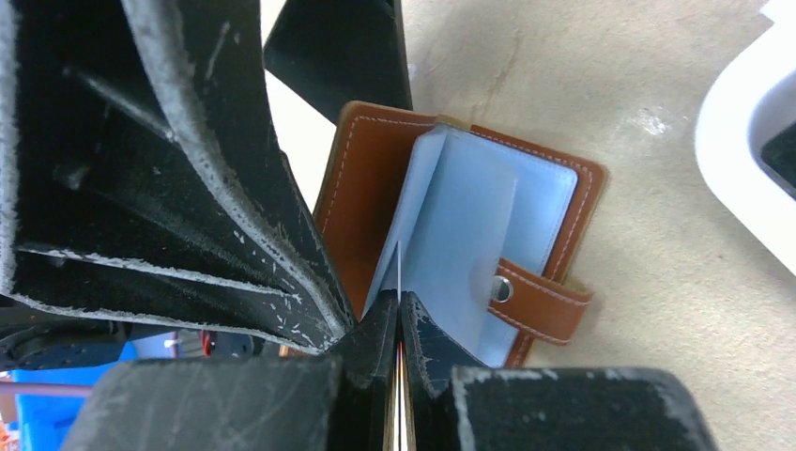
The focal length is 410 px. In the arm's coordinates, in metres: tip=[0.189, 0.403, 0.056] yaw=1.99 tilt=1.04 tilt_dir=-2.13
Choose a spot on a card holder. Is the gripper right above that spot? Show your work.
Card holder: at (374, 169)
Where the gripper would land: (400, 303)
Offset right in the picture ≈ 0.003 m
Offset up in the picture ≈ 0.047 m
Picture right, in the arm's axes = (cos(yaw), sin(yaw)) = (cos(1.99), sin(1.99)) = (-0.407, 0.913)
Picture up, in the arm's axes = (-sin(yaw), cos(yaw)) = (-0.913, -0.407)
Move = offset right × picture right + offset up × picture up = 0.003 × (-0.407, 0.913) + 0.047 × (-0.913, -0.407) = (-0.044, -0.016) m
Target = tip + move = (0.189, 0.403) + (-0.044, -0.016) = (0.145, 0.387) m
Length of the move = √((-0.044)² + (-0.016)²) = 0.047 m
Lined up (within 0.02 m)? 0.047 ≥ 0.02, so no
